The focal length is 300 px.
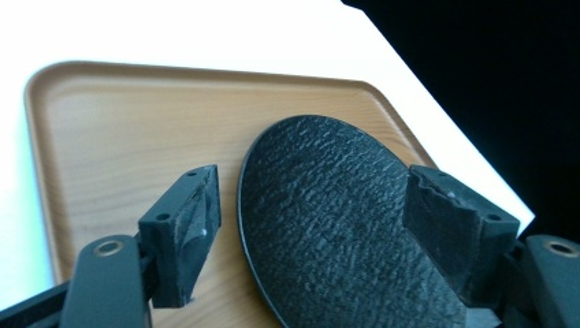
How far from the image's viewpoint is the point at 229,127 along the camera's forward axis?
246 mm

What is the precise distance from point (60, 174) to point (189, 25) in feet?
0.652

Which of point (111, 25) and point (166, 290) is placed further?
point (111, 25)

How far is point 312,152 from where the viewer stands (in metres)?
0.254

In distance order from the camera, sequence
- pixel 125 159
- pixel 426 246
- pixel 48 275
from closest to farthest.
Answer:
pixel 426 246 → pixel 48 275 → pixel 125 159

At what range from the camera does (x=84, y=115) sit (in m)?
0.188

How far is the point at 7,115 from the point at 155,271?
0.168 meters

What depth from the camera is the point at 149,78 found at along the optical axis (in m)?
0.228

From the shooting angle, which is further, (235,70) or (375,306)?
(235,70)

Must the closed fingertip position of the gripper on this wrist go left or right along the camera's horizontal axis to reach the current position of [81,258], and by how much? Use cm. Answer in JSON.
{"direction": "left", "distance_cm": 5.3}

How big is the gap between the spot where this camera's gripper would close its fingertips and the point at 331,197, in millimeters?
133

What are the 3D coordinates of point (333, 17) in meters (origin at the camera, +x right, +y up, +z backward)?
(0.074, 0.254, -0.510)

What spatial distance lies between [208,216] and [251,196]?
10.5cm

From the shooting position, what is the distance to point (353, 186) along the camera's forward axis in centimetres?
26.3

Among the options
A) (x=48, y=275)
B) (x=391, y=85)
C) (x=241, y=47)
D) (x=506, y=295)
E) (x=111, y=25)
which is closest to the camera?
(x=506, y=295)

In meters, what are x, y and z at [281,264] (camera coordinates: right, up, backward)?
(-0.006, -0.062, -0.184)

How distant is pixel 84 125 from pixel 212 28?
182 millimetres

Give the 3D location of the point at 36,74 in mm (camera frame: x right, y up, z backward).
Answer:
(-156, 55, -181)

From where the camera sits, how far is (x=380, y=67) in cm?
49.3

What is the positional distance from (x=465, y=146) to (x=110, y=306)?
55.9 centimetres

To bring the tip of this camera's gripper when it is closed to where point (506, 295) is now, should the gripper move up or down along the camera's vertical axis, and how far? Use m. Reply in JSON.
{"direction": "down", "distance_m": 0.023}

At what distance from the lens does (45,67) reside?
18.6 cm

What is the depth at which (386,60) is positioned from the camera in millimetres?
523

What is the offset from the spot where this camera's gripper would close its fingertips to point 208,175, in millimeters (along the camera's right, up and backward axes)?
(-35, 4, 22)

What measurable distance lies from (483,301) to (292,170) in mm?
170

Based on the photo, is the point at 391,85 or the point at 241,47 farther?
the point at 391,85

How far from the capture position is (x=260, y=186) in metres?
0.205
